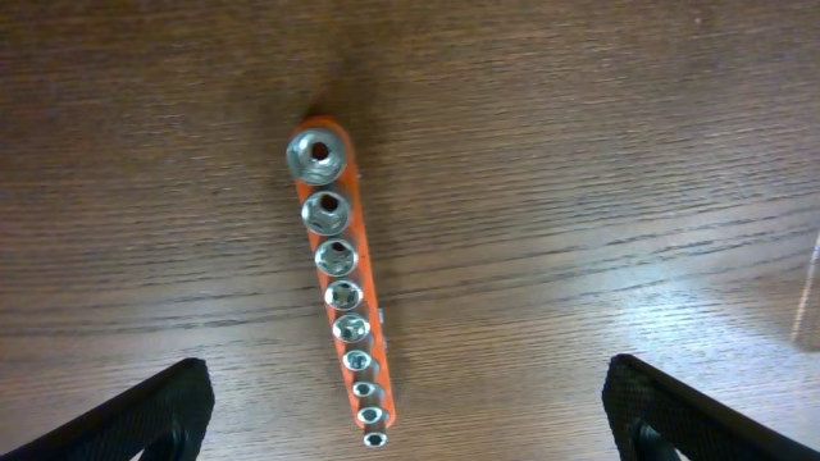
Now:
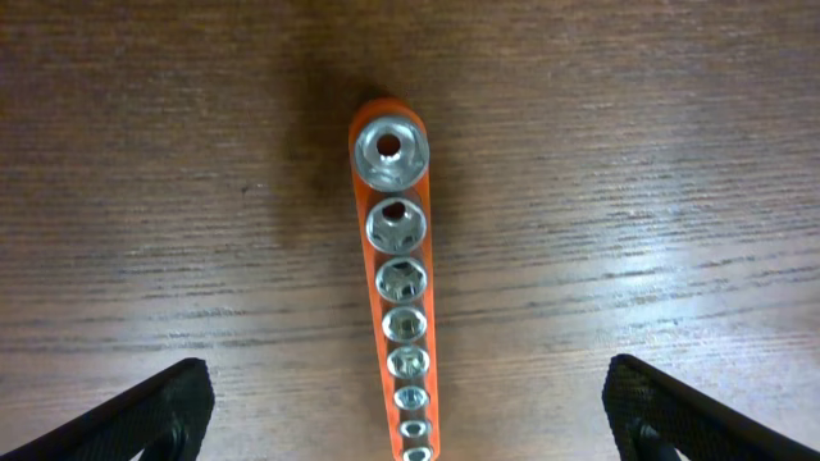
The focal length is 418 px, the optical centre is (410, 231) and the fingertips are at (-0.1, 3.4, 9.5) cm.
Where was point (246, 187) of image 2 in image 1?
[217, 191]
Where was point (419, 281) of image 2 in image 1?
[351, 257]
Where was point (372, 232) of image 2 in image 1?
[309, 218]
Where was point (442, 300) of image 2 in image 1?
[383, 281]
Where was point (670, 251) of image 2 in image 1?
[579, 231]
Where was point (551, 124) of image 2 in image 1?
[457, 129]
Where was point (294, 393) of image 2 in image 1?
[268, 367]
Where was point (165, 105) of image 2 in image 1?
[151, 129]
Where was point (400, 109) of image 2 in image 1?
[327, 123]
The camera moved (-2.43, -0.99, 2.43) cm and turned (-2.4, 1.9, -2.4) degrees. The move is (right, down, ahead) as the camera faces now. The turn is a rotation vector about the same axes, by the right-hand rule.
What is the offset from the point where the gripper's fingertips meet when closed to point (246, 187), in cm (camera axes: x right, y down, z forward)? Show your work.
In image 1: (217, 191)
Lens distortion: small
With the camera's turn undone = (217, 191) rotated by (2.4, -1.9, 2.4) degrees = (201, 164)
Disparity in x = 201 - 246 = -45 px
Pixels from centre = 201 - 410 = -209 px
Depth = (focal length * move right - pixels from centre * move ahead) / disparity = (418 * (-2.43) - (-209) * 2.43) / (-45) = (-1015.74 - (-507.87)) / (-45) = -507.87 / (-45) = 11.3 cm
Right of the camera = (x - centre x) * depth / focal length = (246 - 410) * 11.3 / 418 = -4.4 cm
Down from the camera = (y - centre y) * depth / focal length = (187 - 231) * 11.3 / 418 = -1.2 cm
From the fingertips = (right, down, depth) - fingertips = (-4.4, -1.2, 11.3) - (-0.1, 3.4, 9.5) = (-4.3, -4.6, 1.8) cm
Is that point where the fingertips would close? no
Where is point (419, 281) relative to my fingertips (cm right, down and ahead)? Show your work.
In image 1: (351, 257)
Lens distortion: small
With the camera's turn undone = (351, 257) rotated by (2.4, -1.9, 2.4) degrees = (336, 237)
Disparity in x = 336 - 419 = -83 px
Pixels from centre = 336 - 410 = -74 px
Depth = (focal length * move right - pixels from centre * move ahead) / disparity = (418 * (-2.43) - (-74) * 2.43) / (-83) = (-1015.74 - (-179.82)) / (-83) = -835.92 / (-83) = 10.1 cm
Right of the camera = (x - centre x) * depth / focal length = (419 - 410) * 10.1 / 418 = 0.2 cm
Down from the camera = (y - centre y) * depth / focal length = (281 - 231) * 10.1 / 418 = 1.2 cm
From the fingertips = (right, down, depth) - fingertips = (0.2, 1.2, 10.1) - (-0.1, 3.4, 9.5) = (0.3, -2.2, 0.6) cm
Is that point where the fingertips would close? maybe
